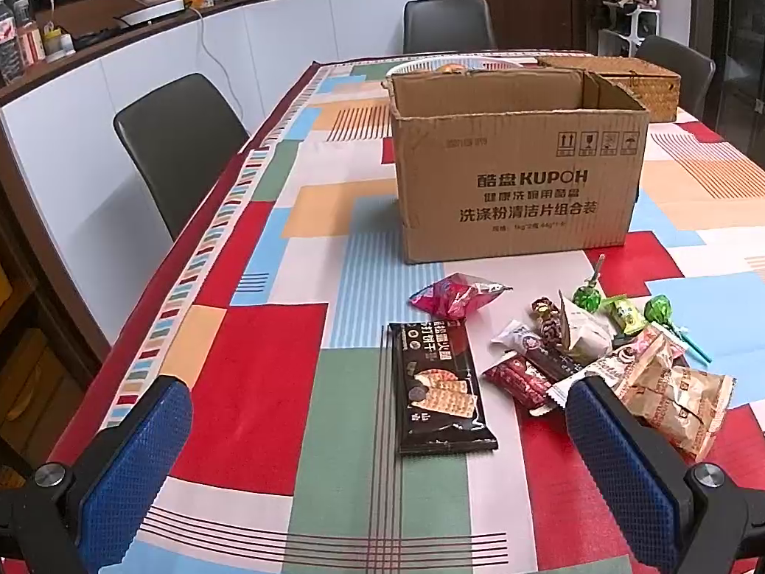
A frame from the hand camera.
### To photograph it on a seamless paper sweep, which of the dark cracker pack near column 439, row 400 or the cardboard box near column 508, row 161 would need the shorter sheet?
The dark cracker pack

### Which would more easily pass through a narrow gap, the cardboard box near column 508, row 161 or the dark cracker pack near column 439, row 400?
The dark cracker pack

